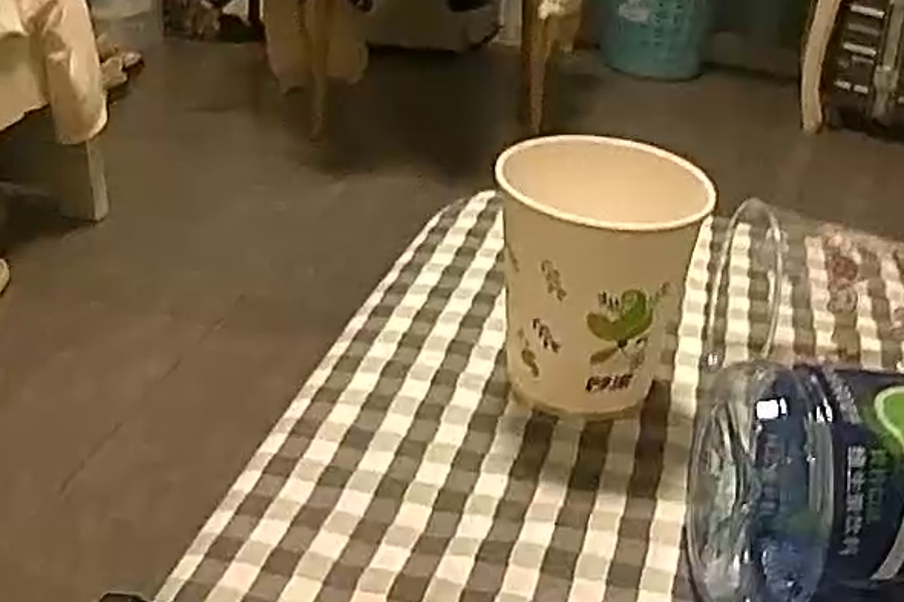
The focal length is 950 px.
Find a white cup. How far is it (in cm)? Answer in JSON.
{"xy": [607, 294], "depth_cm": 29.2}
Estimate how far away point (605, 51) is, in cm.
249.1
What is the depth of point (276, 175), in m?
1.74
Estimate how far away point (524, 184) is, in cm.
31.4
